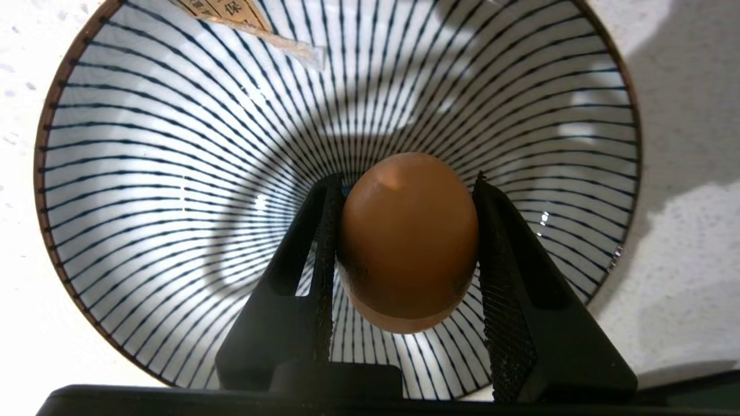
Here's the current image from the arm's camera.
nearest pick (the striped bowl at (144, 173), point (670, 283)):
The striped bowl at (144, 173).
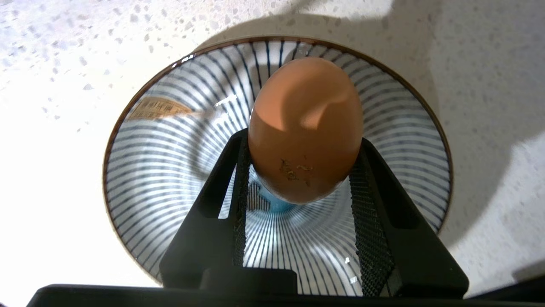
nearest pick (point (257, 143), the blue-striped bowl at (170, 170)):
Point (257, 143).
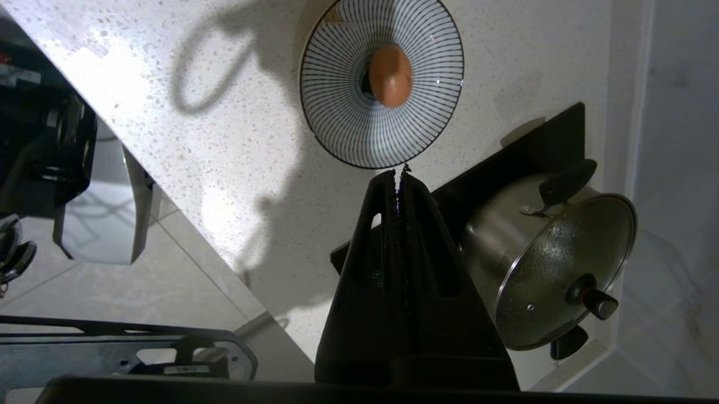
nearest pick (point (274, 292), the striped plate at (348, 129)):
The striped plate at (348, 129).
